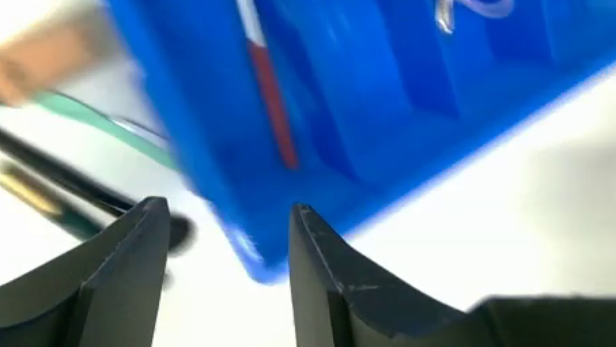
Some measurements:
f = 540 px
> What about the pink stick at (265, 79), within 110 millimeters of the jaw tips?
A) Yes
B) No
B
